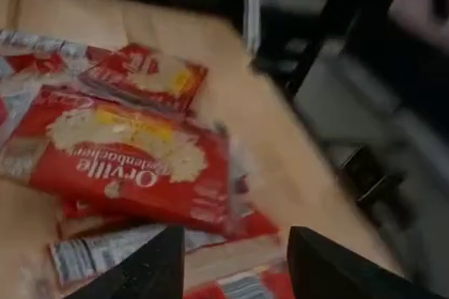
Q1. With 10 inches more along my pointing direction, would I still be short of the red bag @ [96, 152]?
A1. no

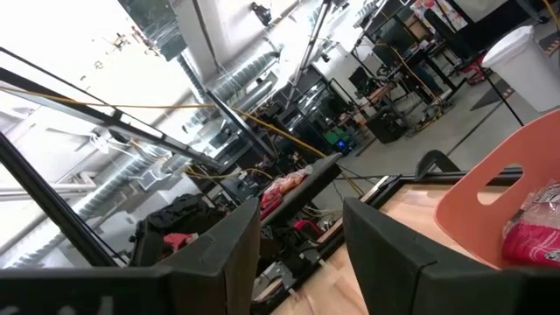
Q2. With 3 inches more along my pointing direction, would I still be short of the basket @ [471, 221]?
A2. yes

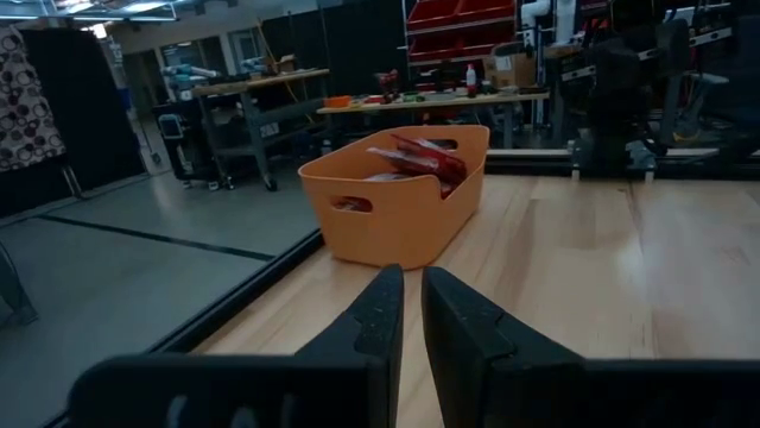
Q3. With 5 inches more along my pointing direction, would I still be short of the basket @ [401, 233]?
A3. yes

